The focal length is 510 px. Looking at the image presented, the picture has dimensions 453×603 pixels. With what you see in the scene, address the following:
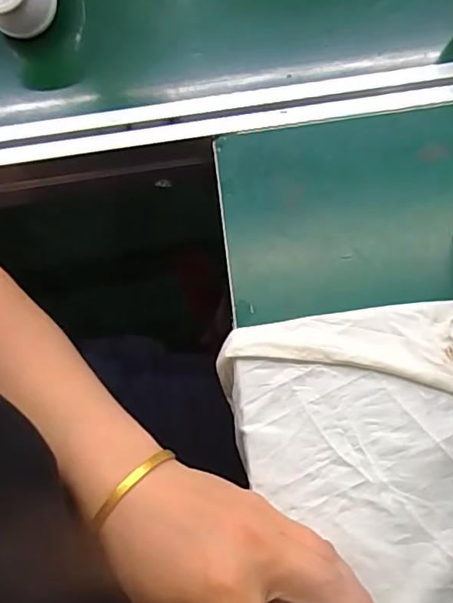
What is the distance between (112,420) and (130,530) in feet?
0.232

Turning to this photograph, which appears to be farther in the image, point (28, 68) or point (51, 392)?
point (28, 68)

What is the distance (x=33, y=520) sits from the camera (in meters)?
0.237

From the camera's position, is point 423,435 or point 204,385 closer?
point 423,435

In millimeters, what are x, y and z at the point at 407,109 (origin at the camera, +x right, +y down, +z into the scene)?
(147, -156, 394)

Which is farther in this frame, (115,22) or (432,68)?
(115,22)

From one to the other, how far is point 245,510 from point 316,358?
11.1cm

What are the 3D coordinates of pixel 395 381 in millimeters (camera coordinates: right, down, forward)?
(112, 52, 331)

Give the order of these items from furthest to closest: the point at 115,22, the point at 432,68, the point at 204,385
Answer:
the point at 115,22 > the point at 204,385 > the point at 432,68

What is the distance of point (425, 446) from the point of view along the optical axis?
31.4cm

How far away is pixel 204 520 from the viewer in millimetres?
258

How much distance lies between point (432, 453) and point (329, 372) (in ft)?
0.260

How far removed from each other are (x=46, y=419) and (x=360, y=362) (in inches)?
7.69

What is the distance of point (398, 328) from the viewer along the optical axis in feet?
1.111

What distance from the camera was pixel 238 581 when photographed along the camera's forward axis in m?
0.236

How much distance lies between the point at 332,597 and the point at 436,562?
8.5cm

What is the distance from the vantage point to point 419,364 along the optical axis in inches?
12.86

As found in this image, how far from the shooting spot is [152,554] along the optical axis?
25.0cm

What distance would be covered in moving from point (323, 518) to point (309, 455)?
0.037 meters

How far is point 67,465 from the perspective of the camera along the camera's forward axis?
286 millimetres

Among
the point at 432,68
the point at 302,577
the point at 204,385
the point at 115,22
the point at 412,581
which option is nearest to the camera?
the point at 302,577

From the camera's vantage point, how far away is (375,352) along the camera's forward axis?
0.335 meters

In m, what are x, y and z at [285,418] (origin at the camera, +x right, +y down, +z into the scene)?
(0.039, 0.076, 0.332)
